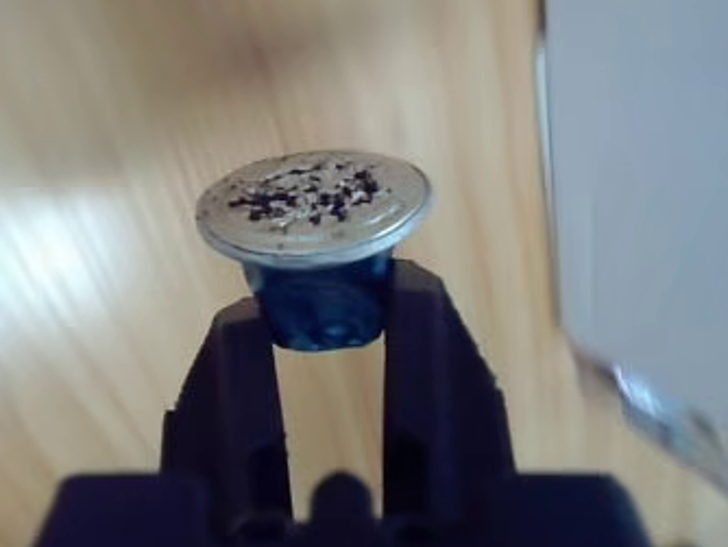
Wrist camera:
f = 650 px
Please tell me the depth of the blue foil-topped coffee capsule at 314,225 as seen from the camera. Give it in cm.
9.7
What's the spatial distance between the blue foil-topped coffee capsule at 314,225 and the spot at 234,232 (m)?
0.012
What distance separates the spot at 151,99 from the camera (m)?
0.174
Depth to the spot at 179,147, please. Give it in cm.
18.1
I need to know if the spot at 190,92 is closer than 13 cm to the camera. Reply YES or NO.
NO
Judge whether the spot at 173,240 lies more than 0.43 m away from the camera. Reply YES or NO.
NO
